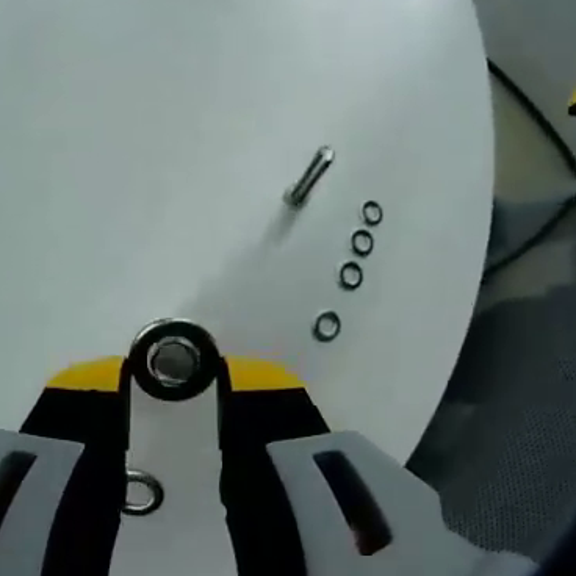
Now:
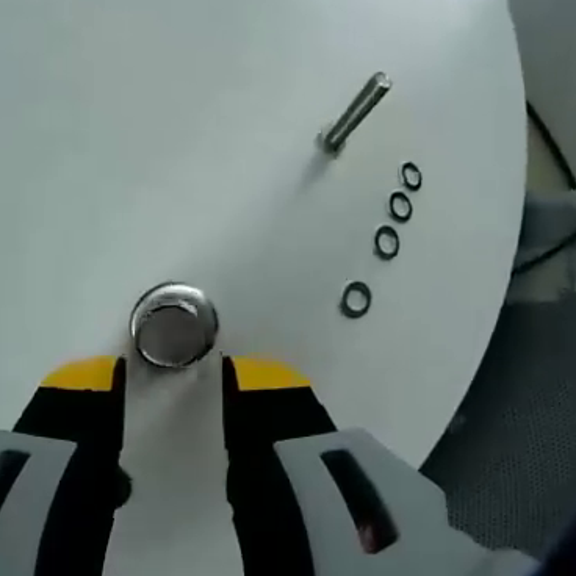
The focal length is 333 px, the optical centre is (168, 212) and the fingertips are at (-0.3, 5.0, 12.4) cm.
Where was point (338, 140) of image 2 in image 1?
[302, 194]
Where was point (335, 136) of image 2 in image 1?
[299, 192]
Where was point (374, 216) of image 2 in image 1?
[338, 254]
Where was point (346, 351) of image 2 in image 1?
[322, 367]
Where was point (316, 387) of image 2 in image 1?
[309, 389]
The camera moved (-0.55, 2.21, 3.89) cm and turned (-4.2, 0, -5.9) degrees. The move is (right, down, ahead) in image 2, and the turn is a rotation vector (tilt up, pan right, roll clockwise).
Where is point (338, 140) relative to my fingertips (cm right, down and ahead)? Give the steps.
Same point in image 1: (302, 194)
Lens distortion: too large to triangulate
Estimated depth: about 15.8 cm
Right of the camera: about 9.1 cm
Down from the camera: about -3.9 cm
From the fingertips = (right, down, depth) - fingertips = (9.1, -3.9, 15.8) - (-0.3, 5.0, 12.4) = (9.4, -8.9, 3.4) cm
Between the fingers? no
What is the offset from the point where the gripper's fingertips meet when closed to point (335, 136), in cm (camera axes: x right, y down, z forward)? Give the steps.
Same point in image 1: (299, 192)
Lens distortion: too large to triangulate
Estimated depth: about 15.8 cm
Right of the camera: about 8.9 cm
Down from the camera: about -4.0 cm
From the fingertips = (right, down, depth) - fingertips = (8.9, -4.0, 15.8) - (-0.3, 5.0, 12.4) = (9.2, -9.0, 3.4) cm
Between the fingers? no
